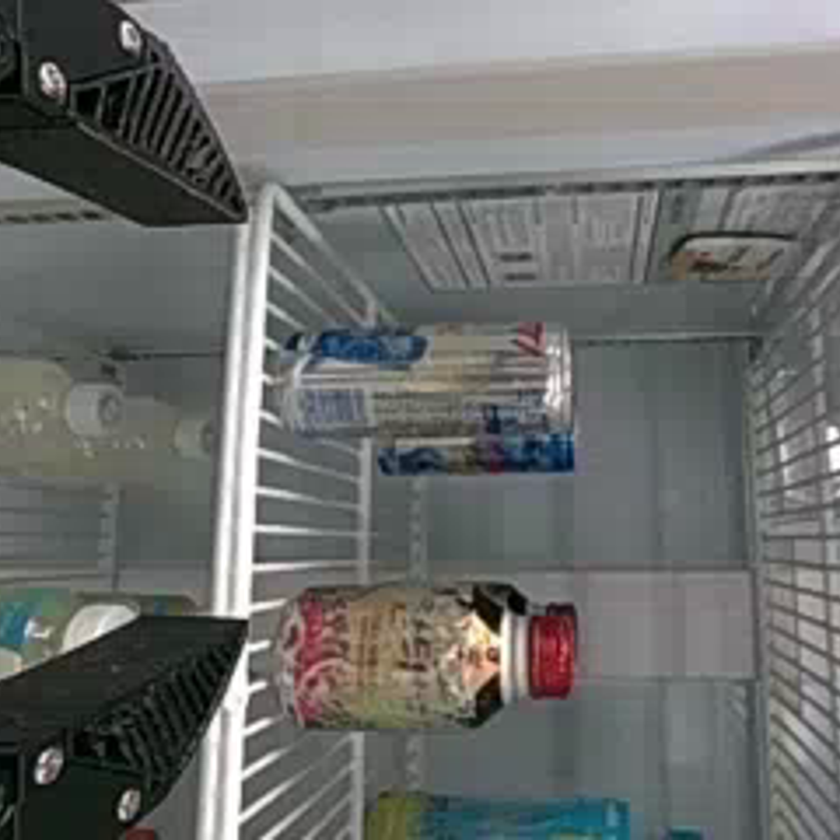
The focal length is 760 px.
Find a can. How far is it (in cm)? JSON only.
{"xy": [446, 379], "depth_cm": 33.9}
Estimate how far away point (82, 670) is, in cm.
13.3
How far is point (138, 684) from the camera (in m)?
0.131
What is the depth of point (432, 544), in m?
0.648
